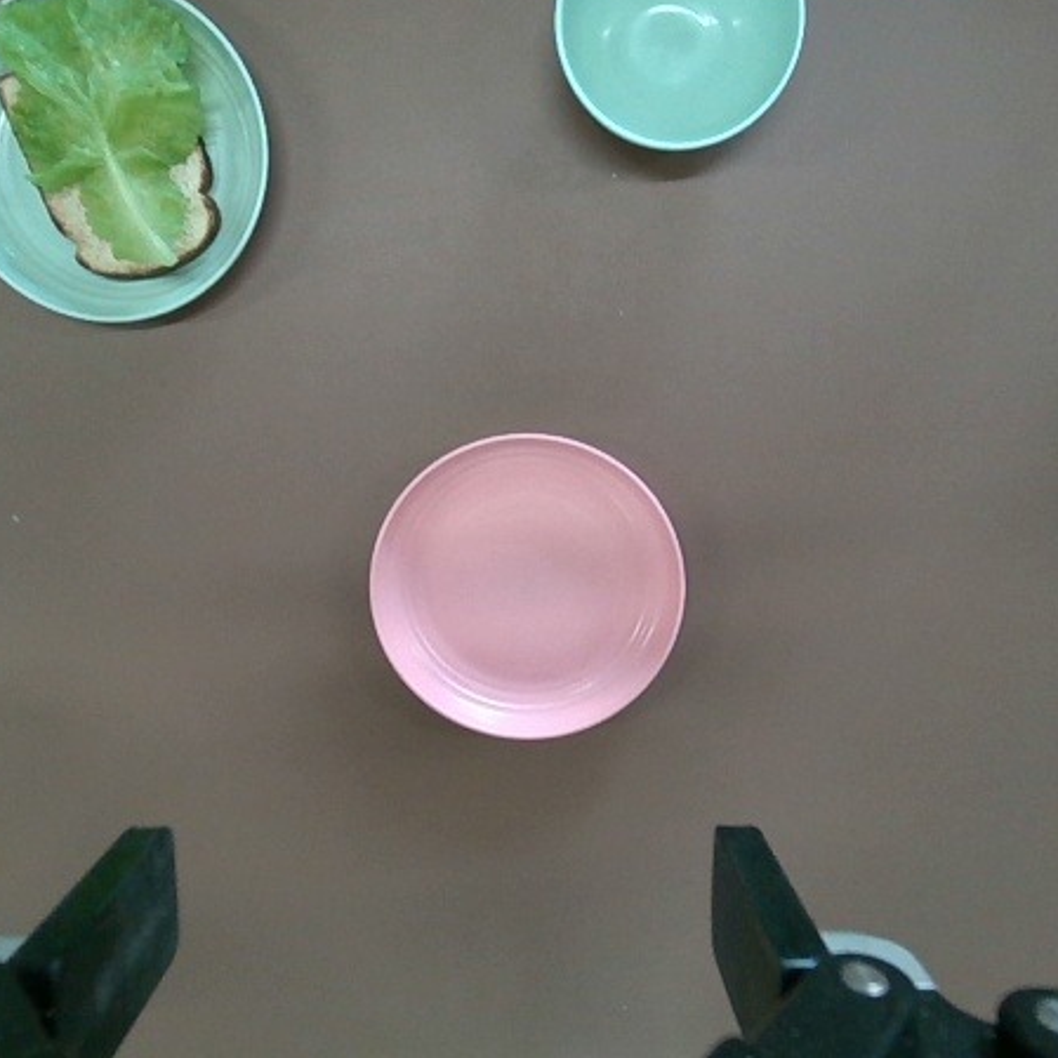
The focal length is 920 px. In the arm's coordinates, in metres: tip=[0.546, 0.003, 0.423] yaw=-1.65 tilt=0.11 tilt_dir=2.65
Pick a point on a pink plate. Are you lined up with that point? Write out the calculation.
Pink plate: pixel (526, 561)
Spot straight below the gripper: (517, 474)
Error right in the image ≈ 0.005 m
Error up in the image ≈ -0.058 m
Image right, in the arm's axes = (cos(yaw), sin(yaw)) = (cos(-1.65), sin(-1.65)) = (-0.079, -0.997)
Image up, in the arm's axes = (-sin(yaw), cos(yaw)) = (0.997, -0.079)
Move = error right × image right + error up × image up = 0.005 × (-0.079, -0.997) + (-0.058) × (0.997, -0.079) = (-0.058, 0.000) m
Target = tip + move = (0.546, 0.003) + (-0.058, 0.000) = (0.488, 0.003) m
Distance to move = √((-0.058)² + 0.000²) = 0.058 m
Lined up (within 0.02 m)? 0.058 ≥ 0.02, so no
